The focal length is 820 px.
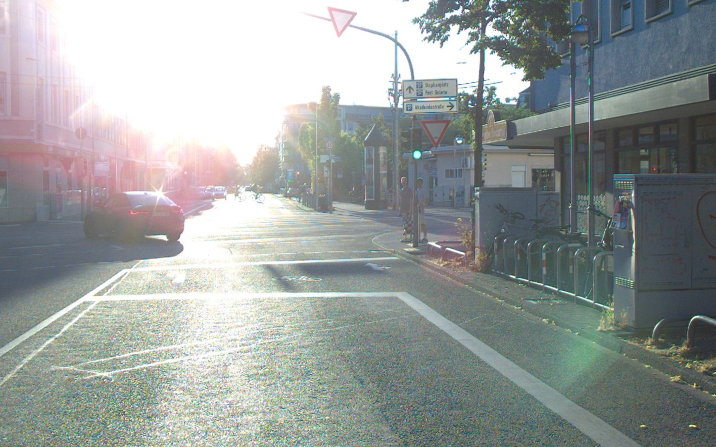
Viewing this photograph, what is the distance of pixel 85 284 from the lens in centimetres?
1413

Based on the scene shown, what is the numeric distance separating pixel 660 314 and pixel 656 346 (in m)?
0.84

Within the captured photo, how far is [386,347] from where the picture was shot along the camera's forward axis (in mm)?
8207

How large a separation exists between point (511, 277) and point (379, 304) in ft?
11.1

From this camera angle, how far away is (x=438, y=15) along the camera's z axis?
16.2 metres

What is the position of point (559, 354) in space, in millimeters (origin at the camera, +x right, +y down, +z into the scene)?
(1947, 1209, 7873)

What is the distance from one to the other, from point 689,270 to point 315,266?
9121 mm

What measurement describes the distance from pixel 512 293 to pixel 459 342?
12.0 feet

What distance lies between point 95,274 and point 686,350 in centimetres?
1133

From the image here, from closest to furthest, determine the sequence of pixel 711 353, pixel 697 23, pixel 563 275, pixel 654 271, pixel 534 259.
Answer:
pixel 711 353, pixel 654 271, pixel 534 259, pixel 563 275, pixel 697 23

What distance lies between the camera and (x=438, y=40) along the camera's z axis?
15993 millimetres

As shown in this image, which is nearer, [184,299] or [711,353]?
[711,353]

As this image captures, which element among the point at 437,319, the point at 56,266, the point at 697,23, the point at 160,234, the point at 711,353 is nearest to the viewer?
the point at 711,353

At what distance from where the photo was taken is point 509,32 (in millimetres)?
15994

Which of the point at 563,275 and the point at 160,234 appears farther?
the point at 160,234

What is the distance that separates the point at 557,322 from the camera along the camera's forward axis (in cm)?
985

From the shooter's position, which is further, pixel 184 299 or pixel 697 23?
pixel 697 23

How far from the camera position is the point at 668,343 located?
802 centimetres

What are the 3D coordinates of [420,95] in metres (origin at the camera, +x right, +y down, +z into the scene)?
(1.69, -3.30, 21.90)

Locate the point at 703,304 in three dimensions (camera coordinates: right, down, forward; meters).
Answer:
(3.78, 0.85, 8.83)

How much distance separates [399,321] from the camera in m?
9.79

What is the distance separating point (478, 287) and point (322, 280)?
2756 millimetres

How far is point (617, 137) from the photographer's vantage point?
2009cm
